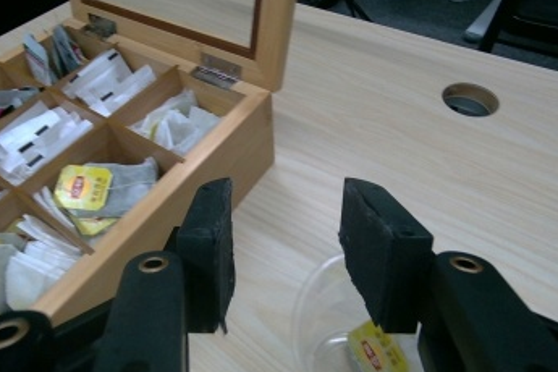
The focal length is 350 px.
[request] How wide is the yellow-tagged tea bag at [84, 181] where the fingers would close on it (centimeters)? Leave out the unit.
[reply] 3.2
